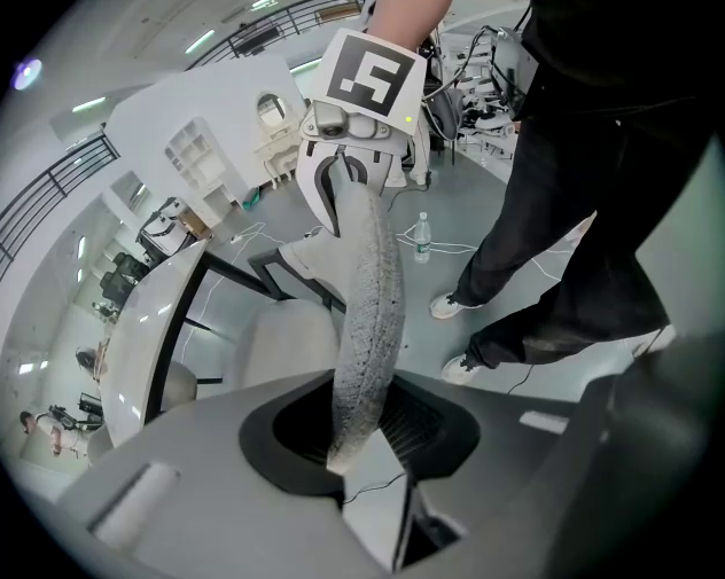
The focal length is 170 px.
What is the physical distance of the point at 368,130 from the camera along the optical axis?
123 mm

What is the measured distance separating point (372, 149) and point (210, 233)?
379.6cm

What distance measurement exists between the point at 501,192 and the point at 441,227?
0.83 metres

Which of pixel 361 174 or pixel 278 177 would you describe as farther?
pixel 278 177

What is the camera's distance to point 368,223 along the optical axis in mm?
99

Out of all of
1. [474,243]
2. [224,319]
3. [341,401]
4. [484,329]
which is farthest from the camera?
[224,319]

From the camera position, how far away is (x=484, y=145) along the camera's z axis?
207.3cm

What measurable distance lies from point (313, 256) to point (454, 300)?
2.576 ft

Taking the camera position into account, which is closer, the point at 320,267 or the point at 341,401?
the point at 341,401

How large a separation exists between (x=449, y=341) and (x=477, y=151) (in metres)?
2.96

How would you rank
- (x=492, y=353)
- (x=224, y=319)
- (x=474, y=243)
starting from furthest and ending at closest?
(x=224, y=319) → (x=474, y=243) → (x=492, y=353)

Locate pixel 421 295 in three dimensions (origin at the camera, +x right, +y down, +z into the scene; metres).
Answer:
(0.328, 0.033, 0.935)

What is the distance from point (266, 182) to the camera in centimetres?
268.8

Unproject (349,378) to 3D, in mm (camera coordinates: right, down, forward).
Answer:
(-6, 42, 75)

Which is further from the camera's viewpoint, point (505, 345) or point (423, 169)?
point (423, 169)

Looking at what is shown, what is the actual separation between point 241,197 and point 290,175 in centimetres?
101.8

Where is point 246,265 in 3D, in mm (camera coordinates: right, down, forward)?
(-1195, -245, 1555)

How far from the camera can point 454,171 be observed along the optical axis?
4.916 feet

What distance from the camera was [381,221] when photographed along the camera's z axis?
0.10 metres

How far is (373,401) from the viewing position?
0.251 ft

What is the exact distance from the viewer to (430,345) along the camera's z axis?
0.81 meters

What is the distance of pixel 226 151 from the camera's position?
80.49 inches

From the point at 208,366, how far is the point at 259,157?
306.2 centimetres
